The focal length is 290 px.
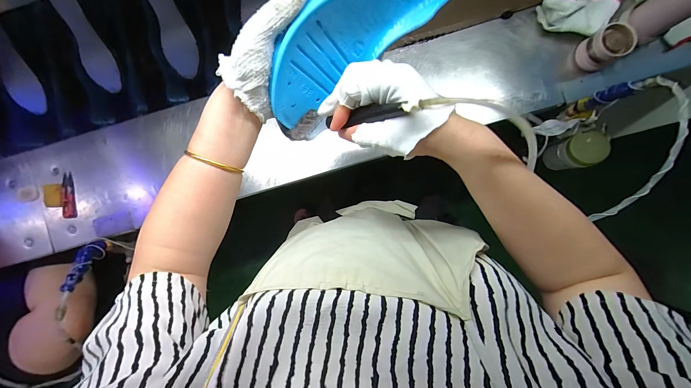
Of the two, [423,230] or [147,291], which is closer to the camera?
[147,291]

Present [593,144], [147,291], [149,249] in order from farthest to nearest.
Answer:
1. [593,144]
2. [149,249]
3. [147,291]

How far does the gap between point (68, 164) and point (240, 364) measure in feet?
2.51

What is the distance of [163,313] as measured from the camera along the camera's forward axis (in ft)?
0.80

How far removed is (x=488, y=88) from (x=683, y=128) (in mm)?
313

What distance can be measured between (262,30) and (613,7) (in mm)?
708

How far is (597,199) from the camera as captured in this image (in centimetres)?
73.4

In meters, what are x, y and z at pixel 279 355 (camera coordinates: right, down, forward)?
(-0.045, 0.112, 0.203)

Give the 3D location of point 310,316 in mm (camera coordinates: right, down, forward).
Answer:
(-26, 90, 216)

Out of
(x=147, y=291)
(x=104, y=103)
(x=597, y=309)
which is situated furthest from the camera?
(x=104, y=103)

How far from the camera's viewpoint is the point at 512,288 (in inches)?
9.05

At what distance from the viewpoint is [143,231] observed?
0.29 m

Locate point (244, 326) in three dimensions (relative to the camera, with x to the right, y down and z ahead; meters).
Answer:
(-0.069, 0.091, 0.202)

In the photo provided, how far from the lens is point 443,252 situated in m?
0.28

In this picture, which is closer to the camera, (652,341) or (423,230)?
(652,341)

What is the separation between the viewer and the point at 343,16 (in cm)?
27.4

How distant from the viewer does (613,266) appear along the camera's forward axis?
26.0 centimetres

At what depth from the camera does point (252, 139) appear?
31.5cm

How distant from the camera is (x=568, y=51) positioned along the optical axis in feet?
2.07

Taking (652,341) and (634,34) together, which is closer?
(652,341)

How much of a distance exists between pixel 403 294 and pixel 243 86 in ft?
0.76

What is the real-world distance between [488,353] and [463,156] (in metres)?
0.15

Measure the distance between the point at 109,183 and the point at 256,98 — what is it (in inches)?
24.06
